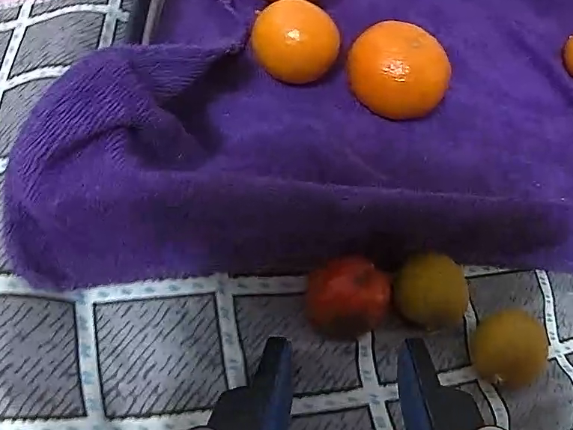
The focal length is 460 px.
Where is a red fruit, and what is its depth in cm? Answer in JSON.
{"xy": [350, 296], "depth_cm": 12.5}
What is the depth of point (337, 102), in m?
0.173
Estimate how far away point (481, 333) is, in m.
0.143
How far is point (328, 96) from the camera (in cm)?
17.2
